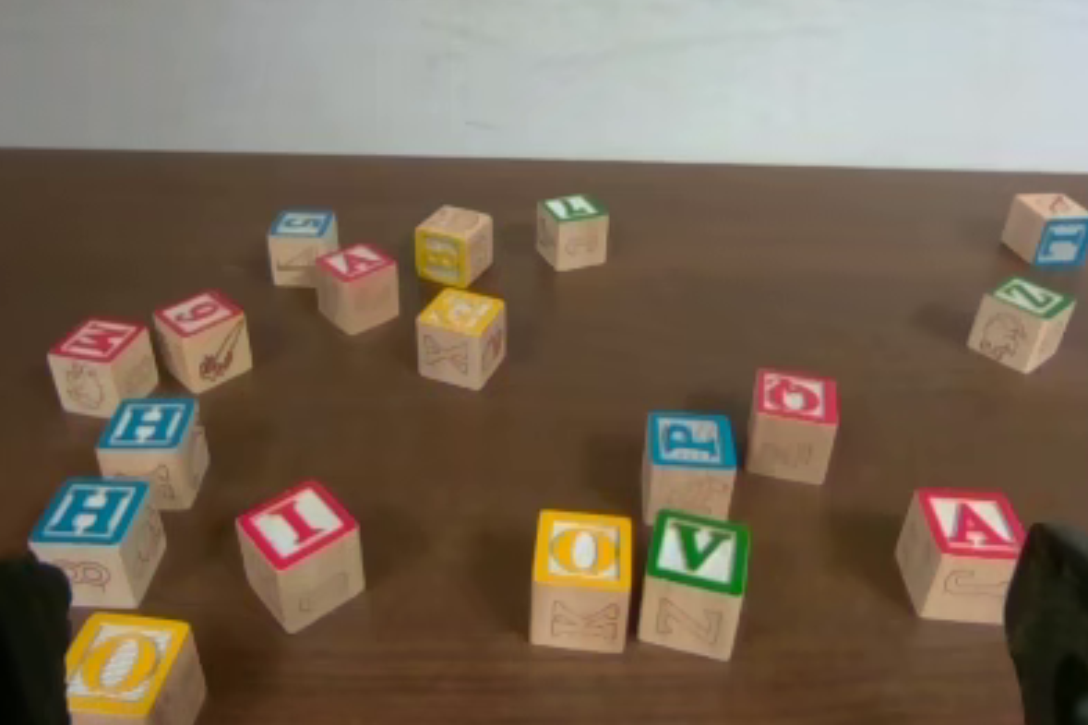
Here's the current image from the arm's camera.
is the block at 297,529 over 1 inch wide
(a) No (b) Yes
b
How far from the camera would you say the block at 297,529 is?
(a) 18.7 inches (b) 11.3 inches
b
